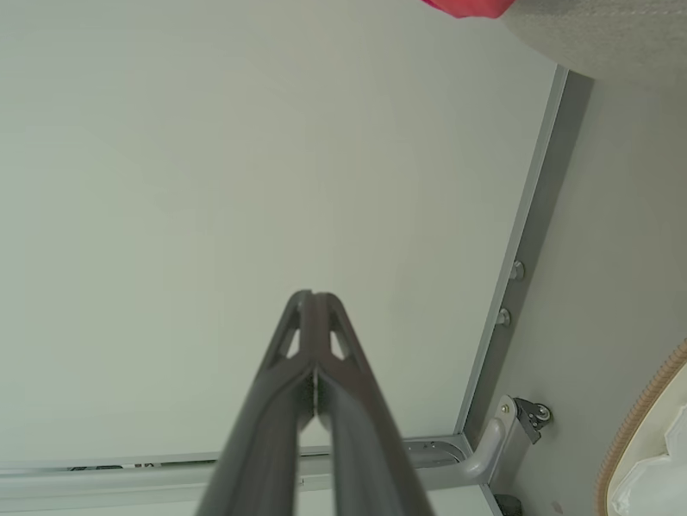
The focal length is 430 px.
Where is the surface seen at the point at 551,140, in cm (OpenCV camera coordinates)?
(33.0, -18.7, 71.2)

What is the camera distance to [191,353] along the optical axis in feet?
2.435

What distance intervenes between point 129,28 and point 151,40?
0.029m

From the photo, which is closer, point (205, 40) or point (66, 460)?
point (205, 40)

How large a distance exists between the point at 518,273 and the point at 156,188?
2.178 ft

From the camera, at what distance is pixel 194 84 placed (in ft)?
1.815

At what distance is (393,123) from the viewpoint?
24.61 inches

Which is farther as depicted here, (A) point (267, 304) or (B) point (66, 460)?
(B) point (66, 460)

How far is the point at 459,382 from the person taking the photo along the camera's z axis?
0.895m

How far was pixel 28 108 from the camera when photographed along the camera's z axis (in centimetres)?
51.9

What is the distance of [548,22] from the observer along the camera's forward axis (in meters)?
0.274

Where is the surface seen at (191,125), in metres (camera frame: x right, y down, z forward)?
(-0.211, -0.184, 0.575)

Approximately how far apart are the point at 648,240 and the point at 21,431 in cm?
110.3

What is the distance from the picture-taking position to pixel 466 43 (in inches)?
23.28

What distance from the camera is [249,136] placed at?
597mm

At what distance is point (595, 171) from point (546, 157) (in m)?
0.090

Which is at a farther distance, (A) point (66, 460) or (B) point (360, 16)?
(A) point (66, 460)

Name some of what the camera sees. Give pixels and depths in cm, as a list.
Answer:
- seat [679, 19]: 18.6 cm
